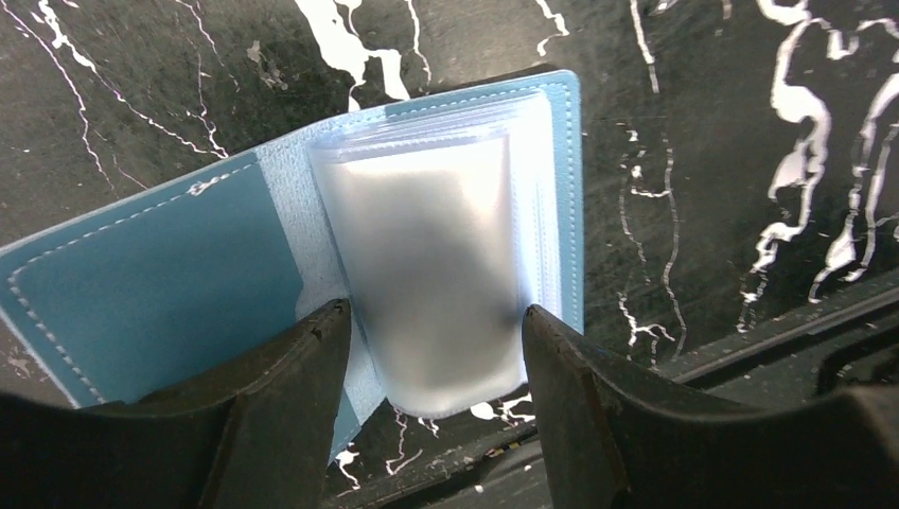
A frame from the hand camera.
- the pale whitish credit card at pixel column 424, row 265 lateral offset from jaws: left by 0.1 in
